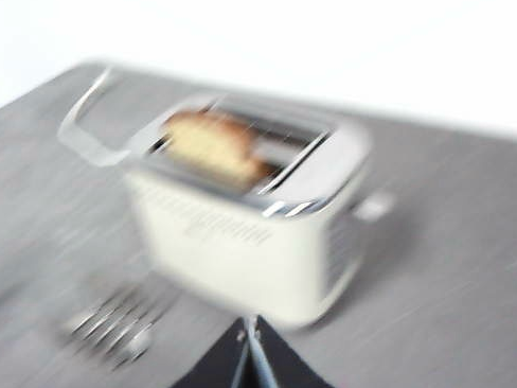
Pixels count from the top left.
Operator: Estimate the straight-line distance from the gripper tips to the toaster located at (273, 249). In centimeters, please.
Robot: about 32.3 cm
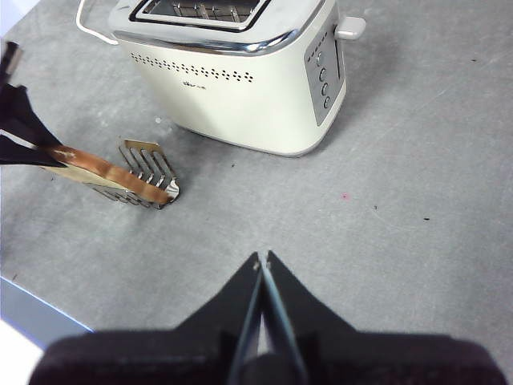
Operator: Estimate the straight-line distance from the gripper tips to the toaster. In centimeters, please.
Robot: about 26.8 cm
